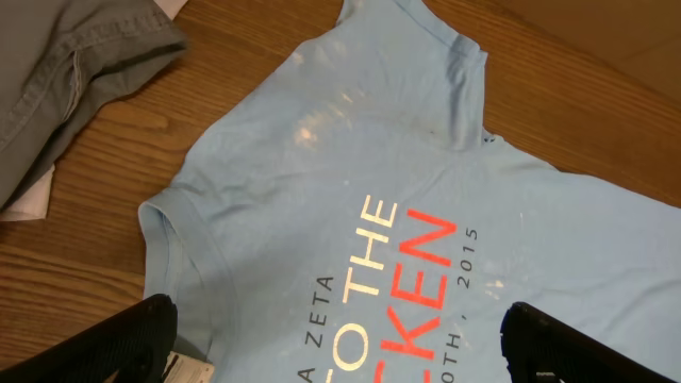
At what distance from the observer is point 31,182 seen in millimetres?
231

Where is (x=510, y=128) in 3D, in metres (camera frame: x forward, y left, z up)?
(0.380, -0.186, 0.071)

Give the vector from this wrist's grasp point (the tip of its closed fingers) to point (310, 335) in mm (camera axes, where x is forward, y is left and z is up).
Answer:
(194, 25, -87)

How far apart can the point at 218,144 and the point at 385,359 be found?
0.24 meters

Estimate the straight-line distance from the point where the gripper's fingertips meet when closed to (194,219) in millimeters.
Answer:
209

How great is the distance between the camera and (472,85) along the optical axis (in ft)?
1.20

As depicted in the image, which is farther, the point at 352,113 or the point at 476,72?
the point at 476,72

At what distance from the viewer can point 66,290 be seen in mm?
242

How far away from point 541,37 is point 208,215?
1.390ft

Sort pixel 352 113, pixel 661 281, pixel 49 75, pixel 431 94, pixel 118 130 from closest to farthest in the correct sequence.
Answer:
pixel 49 75 → pixel 118 130 → pixel 352 113 → pixel 431 94 → pixel 661 281

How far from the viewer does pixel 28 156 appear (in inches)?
8.00

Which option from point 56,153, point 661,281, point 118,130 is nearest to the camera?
point 56,153

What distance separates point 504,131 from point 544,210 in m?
0.10

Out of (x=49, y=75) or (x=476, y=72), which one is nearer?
(x=49, y=75)

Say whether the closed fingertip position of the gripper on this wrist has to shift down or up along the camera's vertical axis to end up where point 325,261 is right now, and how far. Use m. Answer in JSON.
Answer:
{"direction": "down", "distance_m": 0.026}

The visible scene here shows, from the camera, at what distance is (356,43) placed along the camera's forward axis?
330 millimetres

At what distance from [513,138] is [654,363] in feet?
1.04

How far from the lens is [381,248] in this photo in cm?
31.7

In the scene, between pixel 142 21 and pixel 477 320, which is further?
pixel 477 320

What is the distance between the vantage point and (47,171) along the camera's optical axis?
0.24m

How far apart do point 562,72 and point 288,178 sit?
359 millimetres

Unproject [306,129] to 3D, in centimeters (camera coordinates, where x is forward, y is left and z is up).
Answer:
(30.6, 3.1, 5.6)

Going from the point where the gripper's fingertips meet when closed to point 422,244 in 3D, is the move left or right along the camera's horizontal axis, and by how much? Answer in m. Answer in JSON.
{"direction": "right", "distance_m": 0.079}

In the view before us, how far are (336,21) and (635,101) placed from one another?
1.352ft

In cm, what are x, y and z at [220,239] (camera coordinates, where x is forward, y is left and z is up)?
(27.6, 9.6, -3.8)

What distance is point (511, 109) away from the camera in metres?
0.38

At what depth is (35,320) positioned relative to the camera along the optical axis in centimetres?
23.5
